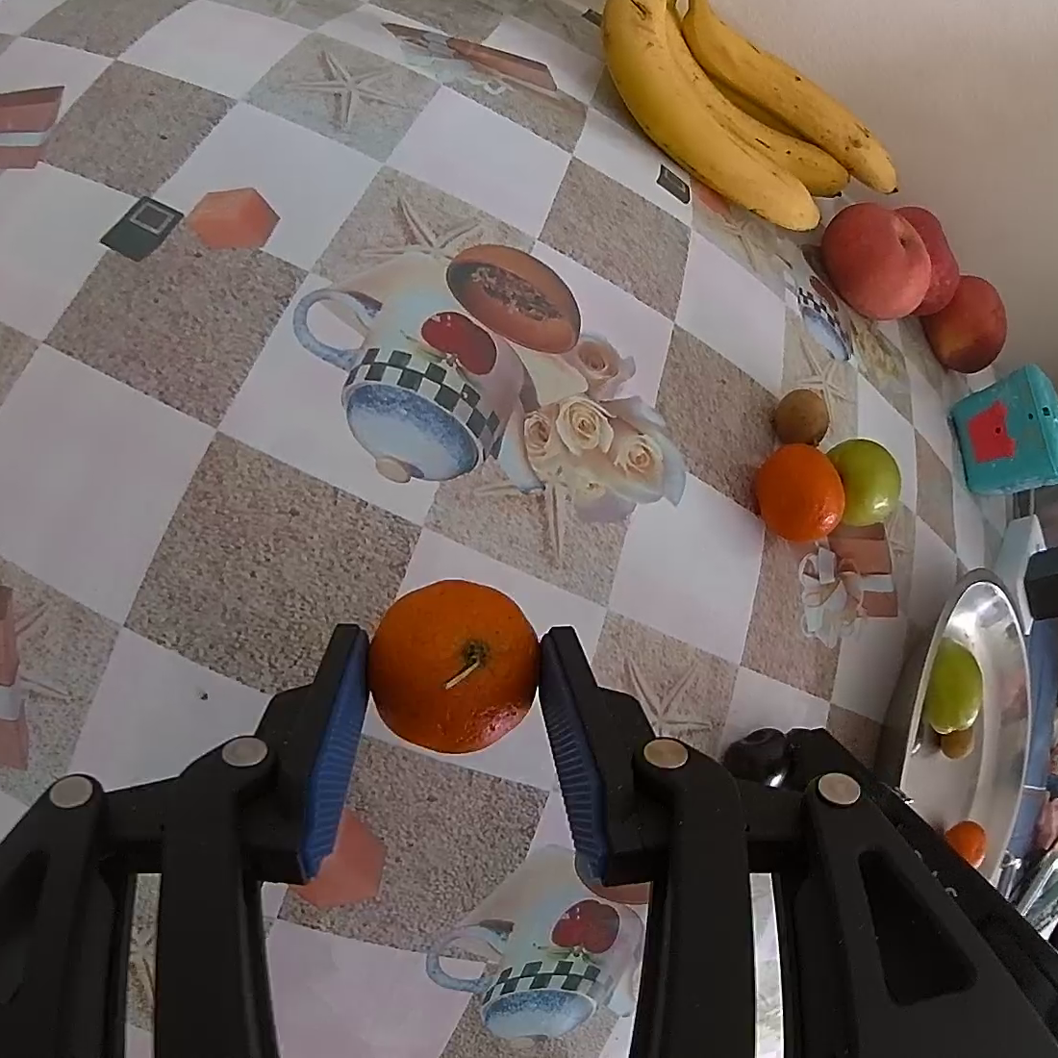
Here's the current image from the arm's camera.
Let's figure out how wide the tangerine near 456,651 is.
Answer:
0.034 metres
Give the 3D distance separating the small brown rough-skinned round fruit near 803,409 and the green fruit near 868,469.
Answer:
0.039 metres
